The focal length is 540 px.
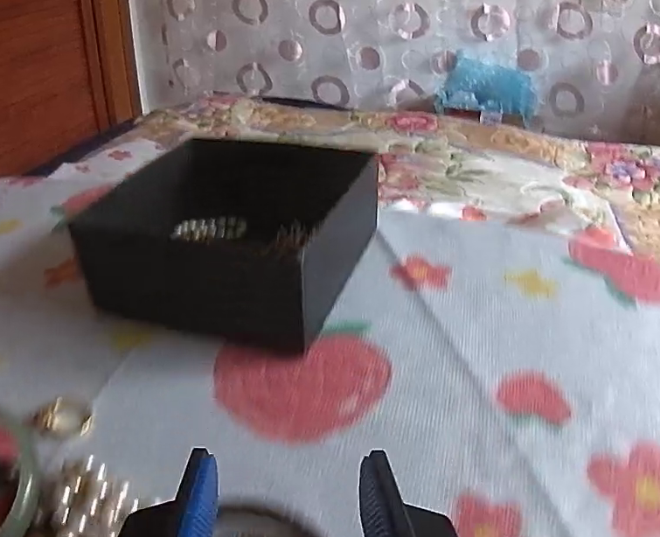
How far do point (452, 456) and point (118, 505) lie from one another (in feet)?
0.414

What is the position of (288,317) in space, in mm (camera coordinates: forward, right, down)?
(231, -18, 21)

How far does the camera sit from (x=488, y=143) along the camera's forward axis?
4.218 ft

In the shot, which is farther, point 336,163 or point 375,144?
point 375,144

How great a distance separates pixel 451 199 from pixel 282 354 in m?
0.849

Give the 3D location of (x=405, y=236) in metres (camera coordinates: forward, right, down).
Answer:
(0.341, 0.048, -0.021)

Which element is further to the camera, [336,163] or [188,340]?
[336,163]

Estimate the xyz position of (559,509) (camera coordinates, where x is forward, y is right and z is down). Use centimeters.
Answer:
(17.3, 8.7, 8.6)

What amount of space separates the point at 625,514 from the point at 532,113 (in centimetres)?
195.4

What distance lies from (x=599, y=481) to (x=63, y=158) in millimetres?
1212

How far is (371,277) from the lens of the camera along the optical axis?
0.301m

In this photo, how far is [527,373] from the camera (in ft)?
0.771

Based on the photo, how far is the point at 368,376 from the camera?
0.771 ft

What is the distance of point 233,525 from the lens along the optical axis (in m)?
0.165

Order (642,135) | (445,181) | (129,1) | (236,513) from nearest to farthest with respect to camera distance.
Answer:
(236,513)
(445,181)
(642,135)
(129,1)

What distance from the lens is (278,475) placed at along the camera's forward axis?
190 mm

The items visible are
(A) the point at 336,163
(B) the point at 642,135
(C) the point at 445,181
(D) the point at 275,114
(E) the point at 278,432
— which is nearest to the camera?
(E) the point at 278,432

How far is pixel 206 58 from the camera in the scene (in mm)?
2175

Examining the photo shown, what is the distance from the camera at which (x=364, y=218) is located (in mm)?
300

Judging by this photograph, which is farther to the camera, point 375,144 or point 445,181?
point 375,144

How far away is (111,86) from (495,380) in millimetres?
1436

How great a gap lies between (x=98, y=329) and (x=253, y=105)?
4.332 feet

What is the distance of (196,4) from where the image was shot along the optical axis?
2056 millimetres
